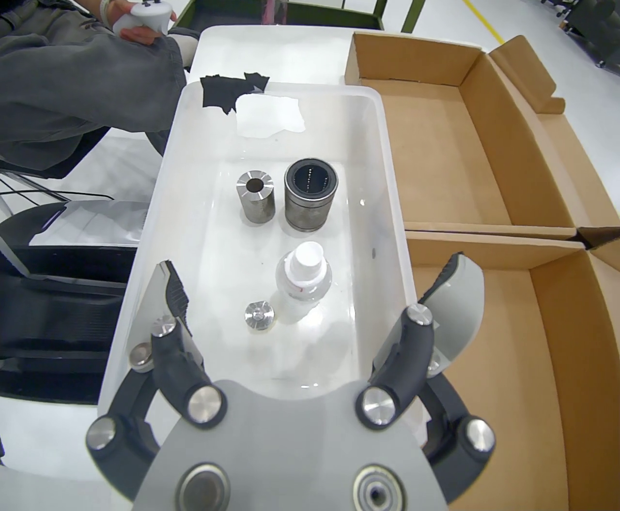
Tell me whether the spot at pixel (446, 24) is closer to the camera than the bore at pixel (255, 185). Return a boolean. False
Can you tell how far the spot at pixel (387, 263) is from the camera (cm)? 18.7 centimeters.
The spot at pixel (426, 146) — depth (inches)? 13.1 inches.
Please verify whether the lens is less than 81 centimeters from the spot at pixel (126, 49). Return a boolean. True
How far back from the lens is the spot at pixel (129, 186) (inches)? 37.4 inches.
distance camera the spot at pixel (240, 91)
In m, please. 0.230 meters.
